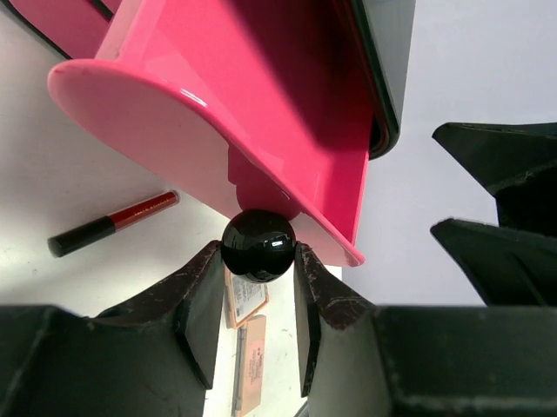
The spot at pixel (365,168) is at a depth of 22.3 cm.
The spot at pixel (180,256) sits 30.4 cm from the camera.
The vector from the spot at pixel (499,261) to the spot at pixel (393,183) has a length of 52.3 cm.
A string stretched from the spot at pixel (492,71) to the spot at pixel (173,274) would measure 67.1 cm.
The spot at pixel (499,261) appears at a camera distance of 16.8 cm.
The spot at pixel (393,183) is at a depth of 66.9 cm.
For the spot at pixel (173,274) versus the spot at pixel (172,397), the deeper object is the spot at pixel (173,274).
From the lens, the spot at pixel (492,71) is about 57.3 cm away.
